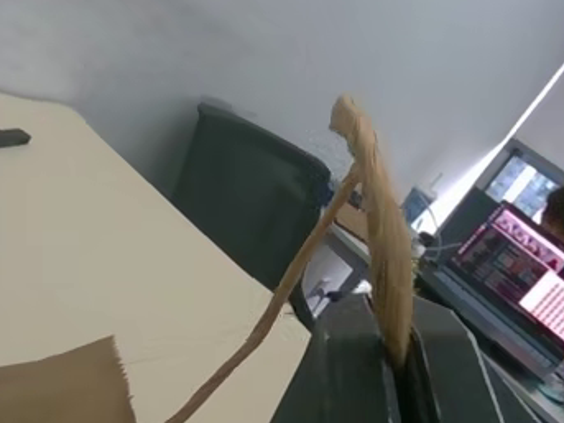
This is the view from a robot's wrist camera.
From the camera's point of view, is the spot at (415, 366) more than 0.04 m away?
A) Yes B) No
A)
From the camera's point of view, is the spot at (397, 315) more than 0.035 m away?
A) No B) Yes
B)
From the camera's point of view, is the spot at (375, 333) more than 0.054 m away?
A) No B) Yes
B)
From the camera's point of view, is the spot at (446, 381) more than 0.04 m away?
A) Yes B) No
A)
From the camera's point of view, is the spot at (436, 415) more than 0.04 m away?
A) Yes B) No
A)
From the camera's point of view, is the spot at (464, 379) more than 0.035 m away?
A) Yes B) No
A)
